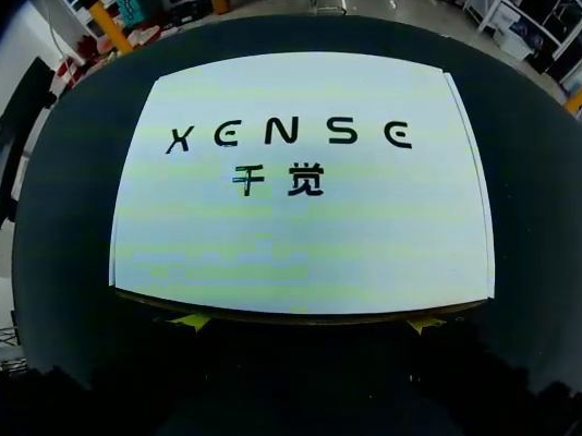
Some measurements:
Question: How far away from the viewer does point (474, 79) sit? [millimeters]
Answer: 143 mm

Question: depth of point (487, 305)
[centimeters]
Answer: 10.4 cm

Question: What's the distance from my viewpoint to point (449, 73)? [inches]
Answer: 5.7 in

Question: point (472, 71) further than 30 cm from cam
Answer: nope

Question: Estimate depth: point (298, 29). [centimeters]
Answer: 17.0 cm

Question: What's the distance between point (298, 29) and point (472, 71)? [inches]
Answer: 7.3 in

